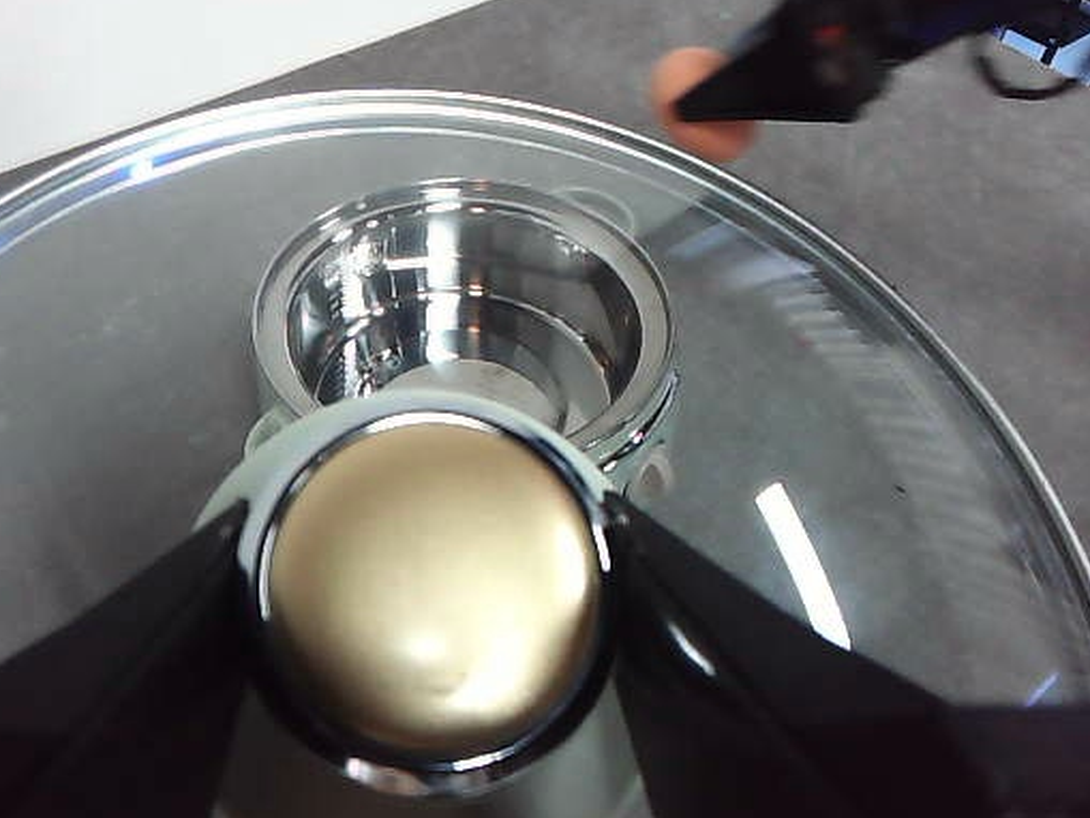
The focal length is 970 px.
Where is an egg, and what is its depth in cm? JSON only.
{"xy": [684, 76], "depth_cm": 47.0}
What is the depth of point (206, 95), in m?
0.912
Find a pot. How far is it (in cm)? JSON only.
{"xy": [465, 320], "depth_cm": 60.6}
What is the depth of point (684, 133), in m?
0.475
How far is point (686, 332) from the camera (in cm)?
70.5
